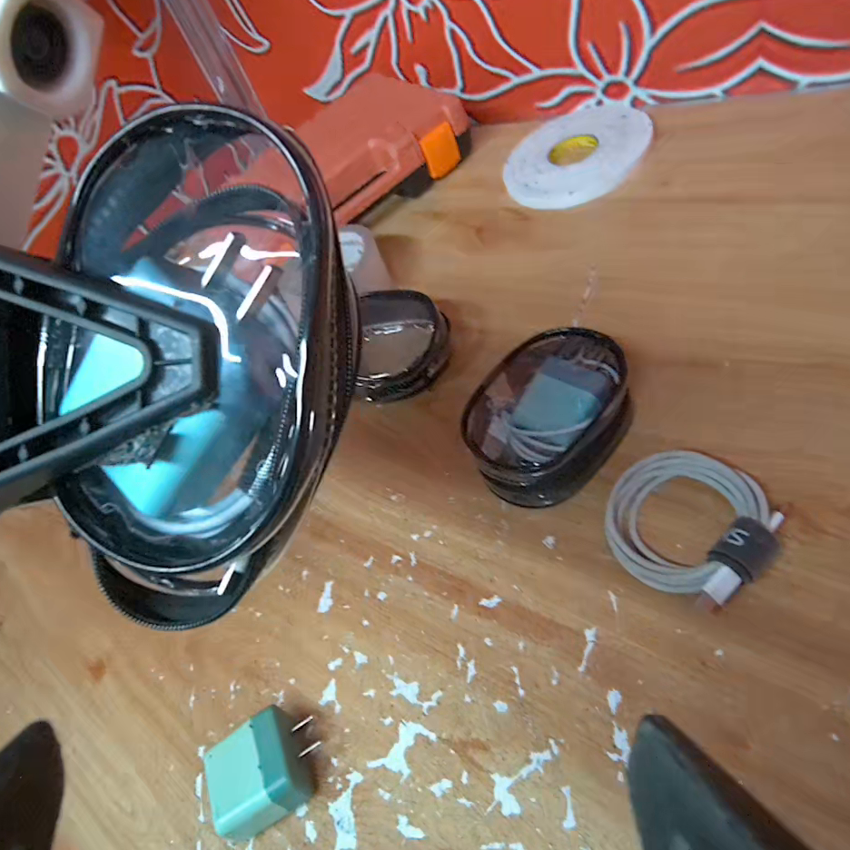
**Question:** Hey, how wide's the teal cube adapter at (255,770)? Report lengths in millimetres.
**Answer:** Around 47 millimetres, I'd say.

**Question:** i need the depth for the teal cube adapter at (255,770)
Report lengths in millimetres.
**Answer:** The depth is 299 millimetres.

